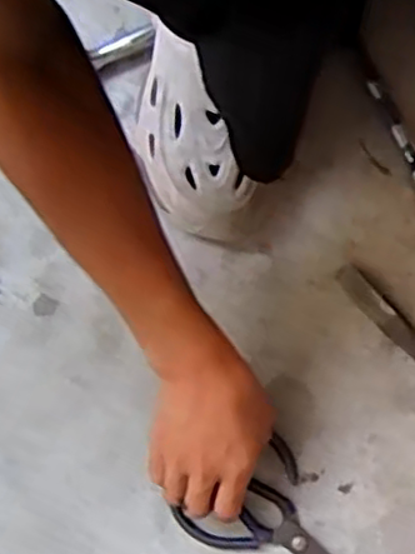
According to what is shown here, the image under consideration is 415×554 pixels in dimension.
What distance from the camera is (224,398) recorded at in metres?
0.542

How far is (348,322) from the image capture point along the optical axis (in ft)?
2.157

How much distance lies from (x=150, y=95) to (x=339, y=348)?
0.263 m

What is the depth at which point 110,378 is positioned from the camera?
0.658m

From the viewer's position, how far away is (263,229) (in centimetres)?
65.6

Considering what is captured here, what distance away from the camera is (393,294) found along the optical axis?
655 mm

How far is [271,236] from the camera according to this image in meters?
0.663

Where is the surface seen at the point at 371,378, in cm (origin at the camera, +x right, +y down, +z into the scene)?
(13.9, 8.6, 64.9)

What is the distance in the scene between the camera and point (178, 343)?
1.706ft

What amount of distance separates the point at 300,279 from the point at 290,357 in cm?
6.8

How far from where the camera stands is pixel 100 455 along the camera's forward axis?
2.107ft

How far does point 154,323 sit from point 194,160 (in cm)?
17.4

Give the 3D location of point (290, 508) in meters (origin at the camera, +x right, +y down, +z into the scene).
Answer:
(0.068, 0.190, 0.620)

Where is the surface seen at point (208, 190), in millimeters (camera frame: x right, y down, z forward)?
(1, -69, 633)

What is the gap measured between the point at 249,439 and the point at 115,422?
0.472 ft

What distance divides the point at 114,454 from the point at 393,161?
0.350 m

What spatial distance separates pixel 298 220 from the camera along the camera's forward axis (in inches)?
26.63
